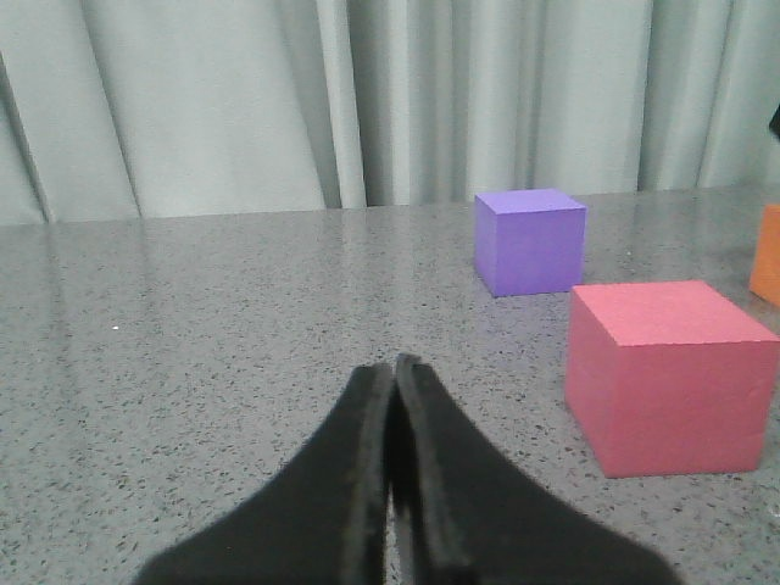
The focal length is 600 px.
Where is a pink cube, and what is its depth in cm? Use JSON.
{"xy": [670, 368], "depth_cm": 22.2}
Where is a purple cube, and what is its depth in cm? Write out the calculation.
Position in the image: (529, 232)
Endpoints: (474, 242), (583, 242)
Size in pixels = 583 − 474 = 109 px
True size ≈ 7.8 cm
Distance = focal length × true size ÷ size in pixels = 600 × 7.8 ÷ 109 = 42.9 cm
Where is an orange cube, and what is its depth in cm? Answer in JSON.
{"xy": [762, 273], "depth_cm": 39.1}
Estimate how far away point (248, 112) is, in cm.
61.8
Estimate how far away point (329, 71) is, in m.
0.611
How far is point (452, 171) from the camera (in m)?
0.685
